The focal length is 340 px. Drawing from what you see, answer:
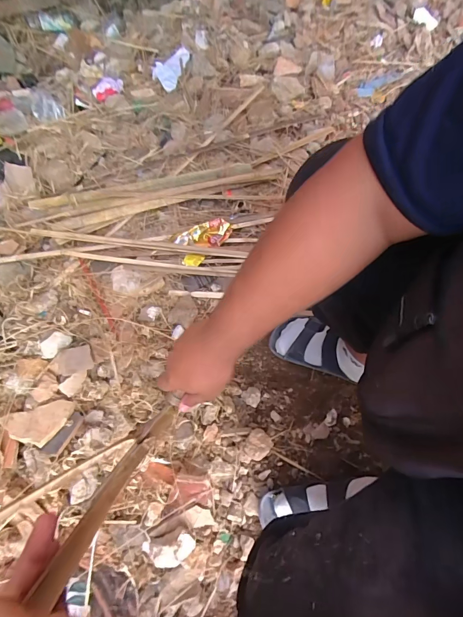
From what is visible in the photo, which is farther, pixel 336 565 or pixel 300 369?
pixel 300 369

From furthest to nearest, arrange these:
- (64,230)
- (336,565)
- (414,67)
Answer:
(414,67)
(64,230)
(336,565)

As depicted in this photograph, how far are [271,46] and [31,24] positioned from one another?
857 mm

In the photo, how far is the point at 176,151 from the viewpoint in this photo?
3.056ft

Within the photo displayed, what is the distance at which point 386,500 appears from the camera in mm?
292

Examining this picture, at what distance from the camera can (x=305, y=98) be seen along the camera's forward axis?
3.302 ft

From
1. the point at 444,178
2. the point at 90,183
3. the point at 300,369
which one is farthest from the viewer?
the point at 90,183

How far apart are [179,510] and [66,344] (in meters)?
0.382

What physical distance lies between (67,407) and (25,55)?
49.00 inches

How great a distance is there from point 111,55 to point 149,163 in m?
0.562

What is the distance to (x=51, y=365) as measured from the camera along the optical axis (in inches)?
26.28

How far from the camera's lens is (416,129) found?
228 millimetres

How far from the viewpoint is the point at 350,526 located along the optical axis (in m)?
0.283

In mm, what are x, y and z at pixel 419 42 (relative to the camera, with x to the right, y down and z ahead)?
(589, -832, 1041)

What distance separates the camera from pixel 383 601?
0.781 ft

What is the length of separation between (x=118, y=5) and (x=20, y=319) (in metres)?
1.316

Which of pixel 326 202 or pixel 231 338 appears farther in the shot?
pixel 231 338

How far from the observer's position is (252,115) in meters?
0.960

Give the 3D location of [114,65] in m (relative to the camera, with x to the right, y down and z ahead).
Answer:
(-0.395, -0.821, 1.137)

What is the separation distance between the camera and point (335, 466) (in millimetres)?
615

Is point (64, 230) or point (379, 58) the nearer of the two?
point (64, 230)

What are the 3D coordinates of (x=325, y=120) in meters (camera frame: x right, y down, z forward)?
(0.270, -0.541, 0.967)

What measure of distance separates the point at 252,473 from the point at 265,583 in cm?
36.5
